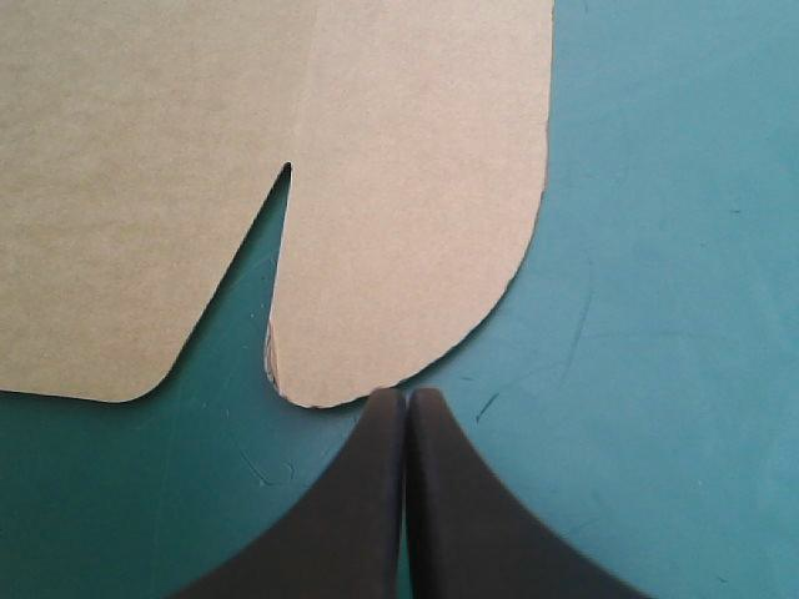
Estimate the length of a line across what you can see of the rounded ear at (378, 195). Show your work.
True size ≈ 9.2 cm
Endpoints: (292, 183), (536, 219)
Apparent size = √((536 − 292)² + (219 − 183)²) = 247 px
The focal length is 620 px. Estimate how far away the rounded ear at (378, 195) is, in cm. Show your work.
Depth = focal length × true size ÷ apparent size = 620 × 9.2 ÷ 247 = 23.1 cm
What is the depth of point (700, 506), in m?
0.190
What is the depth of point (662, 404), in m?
0.201
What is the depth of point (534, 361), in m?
0.208
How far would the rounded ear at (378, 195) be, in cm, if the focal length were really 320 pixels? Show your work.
Depth = focal length × true size ÷ apparent size = 320 × 9.2 ÷ 247 = 11.9 cm
